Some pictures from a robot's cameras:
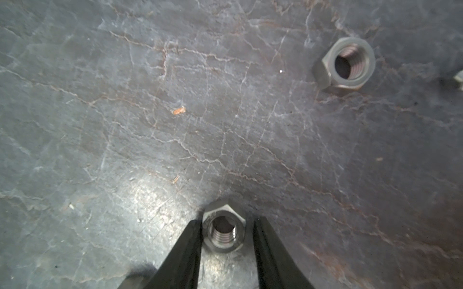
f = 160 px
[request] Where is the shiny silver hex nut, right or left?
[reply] Right
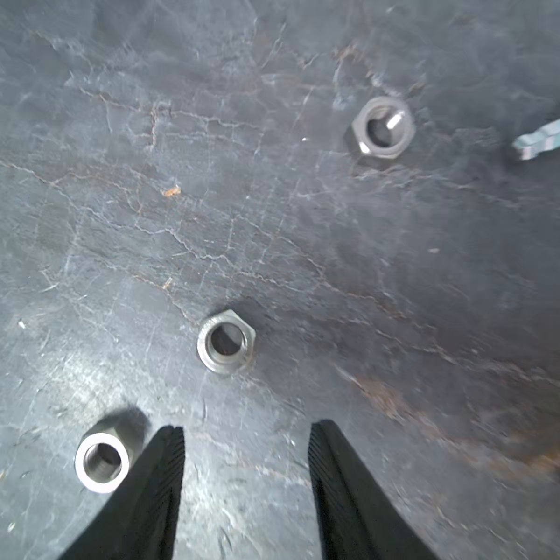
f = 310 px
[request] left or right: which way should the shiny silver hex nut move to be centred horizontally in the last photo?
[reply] Left
